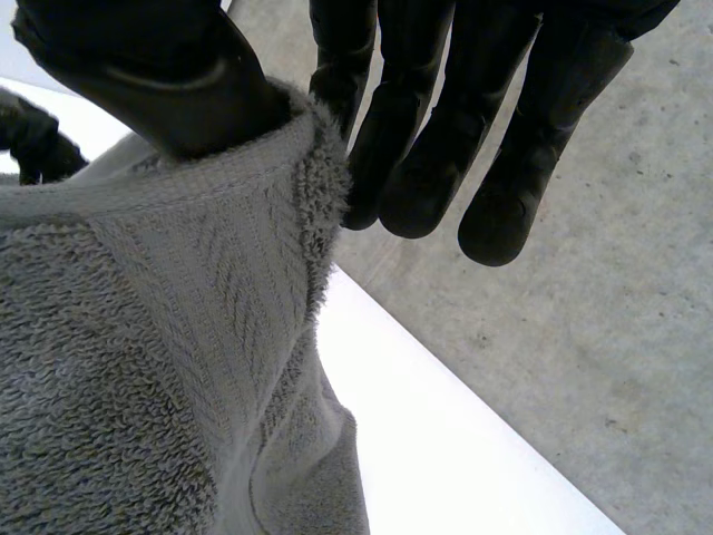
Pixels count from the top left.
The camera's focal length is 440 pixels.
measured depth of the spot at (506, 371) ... 26.3 in
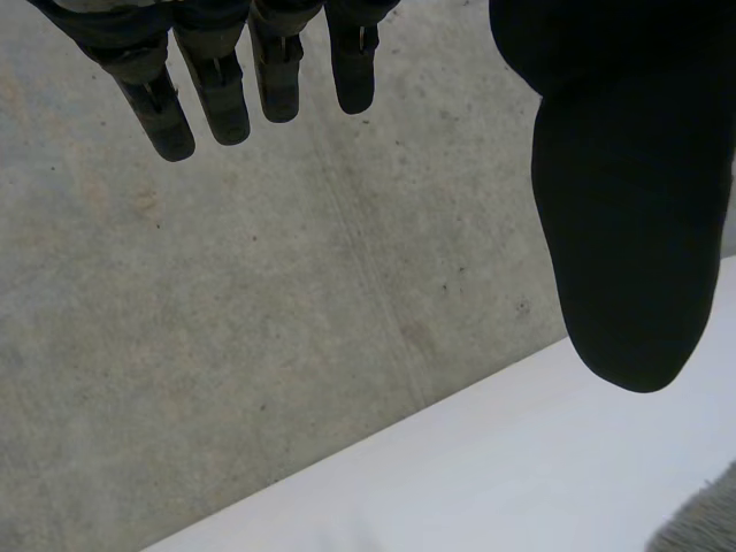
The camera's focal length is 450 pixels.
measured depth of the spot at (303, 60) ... 25.5 in
